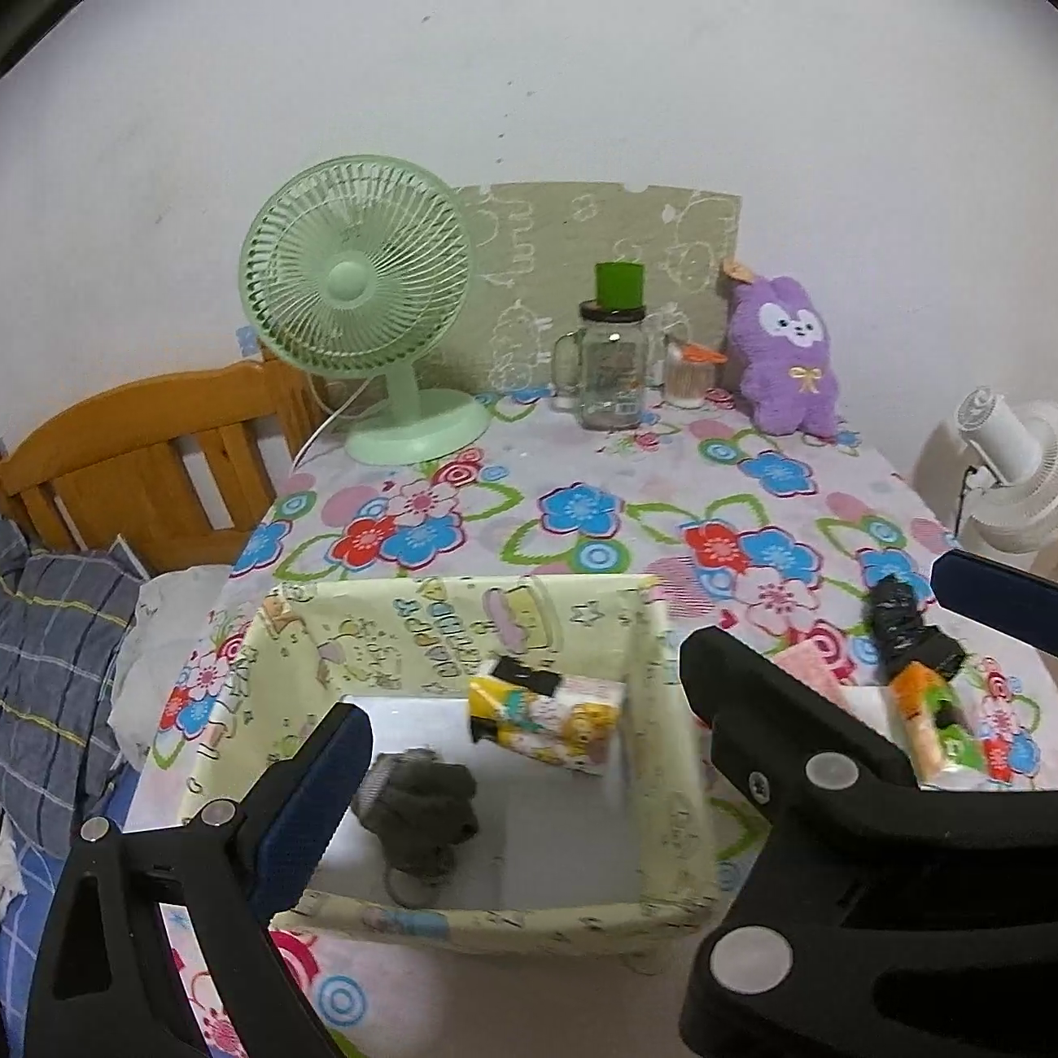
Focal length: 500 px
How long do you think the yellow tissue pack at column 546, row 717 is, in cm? The actual length of the yellow tissue pack at column 546, row 717 is close to 7.0 centimetres.
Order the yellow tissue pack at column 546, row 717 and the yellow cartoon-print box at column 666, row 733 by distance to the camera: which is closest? Of the yellow tissue pack at column 546, row 717 and the yellow cartoon-print box at column 666, row 733, the shallower in depth is the yellow cartoon-print box.
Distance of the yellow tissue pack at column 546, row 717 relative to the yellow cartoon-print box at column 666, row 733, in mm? Between the yellow cartoon-print box at column 666, row 733 and the yellow tissue pack at column 546, row 717, the distance is 65 millimetres.
